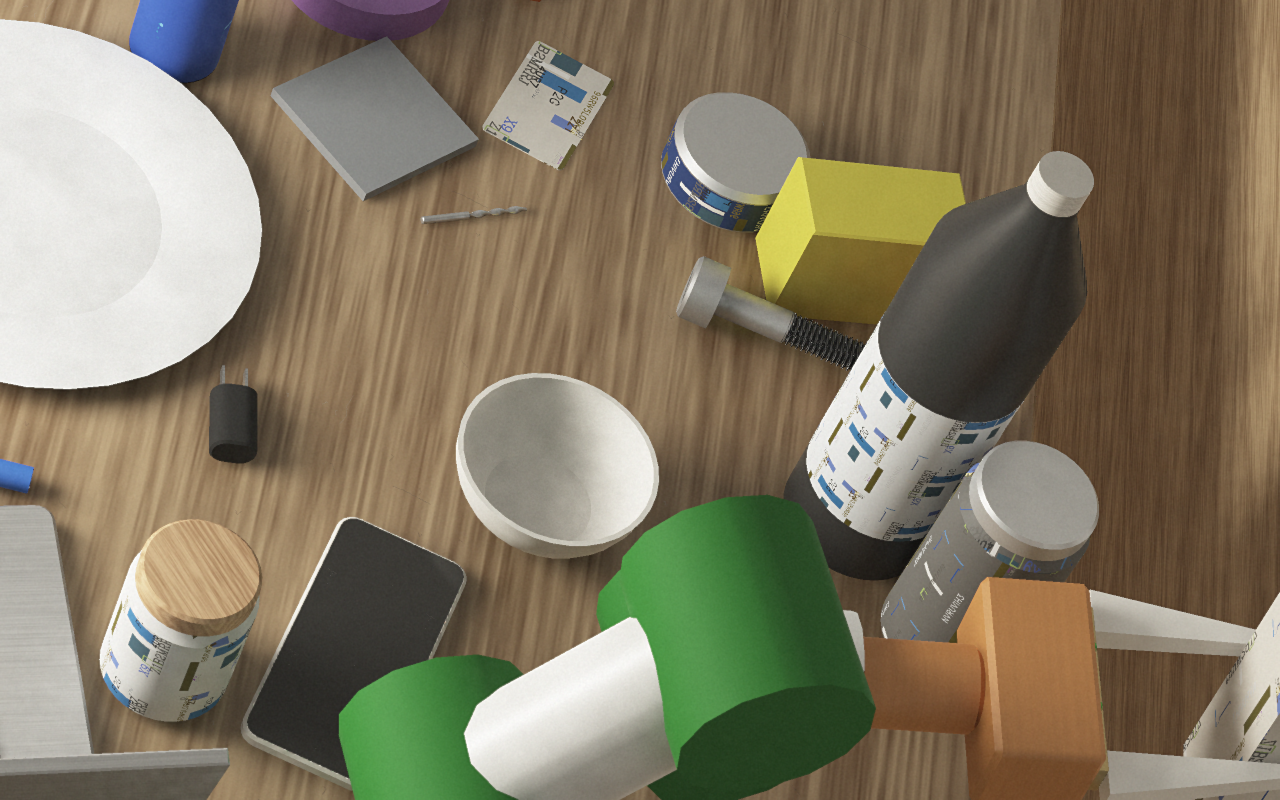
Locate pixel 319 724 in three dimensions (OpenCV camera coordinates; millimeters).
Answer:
(-165, 167, 1964)

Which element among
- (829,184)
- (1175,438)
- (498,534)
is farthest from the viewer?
(1175,438)

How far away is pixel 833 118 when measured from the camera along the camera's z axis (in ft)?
7.68

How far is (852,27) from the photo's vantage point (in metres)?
2.39

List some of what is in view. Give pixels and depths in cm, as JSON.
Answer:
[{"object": "bolt", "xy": [759, 315], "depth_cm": 219.4}, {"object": "card", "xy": [548, 105], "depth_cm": 227.5}]

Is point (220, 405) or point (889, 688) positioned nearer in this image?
point (889, 688)

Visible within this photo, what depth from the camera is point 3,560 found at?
77.14 inches

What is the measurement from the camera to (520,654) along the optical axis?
6.684 feet

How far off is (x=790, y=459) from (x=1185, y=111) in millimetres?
624

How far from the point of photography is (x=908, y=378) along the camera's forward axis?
2.01m

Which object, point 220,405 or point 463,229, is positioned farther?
point 463,229

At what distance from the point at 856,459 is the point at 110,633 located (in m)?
0.42

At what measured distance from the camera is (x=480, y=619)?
6.702ft

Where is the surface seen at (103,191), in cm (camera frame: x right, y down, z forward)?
(-29.9, -11.6, 213.1)

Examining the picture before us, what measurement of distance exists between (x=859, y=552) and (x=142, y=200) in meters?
0.45

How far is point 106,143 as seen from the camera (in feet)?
7.06

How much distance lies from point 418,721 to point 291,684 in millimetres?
237

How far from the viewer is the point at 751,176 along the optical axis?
2.24 meters
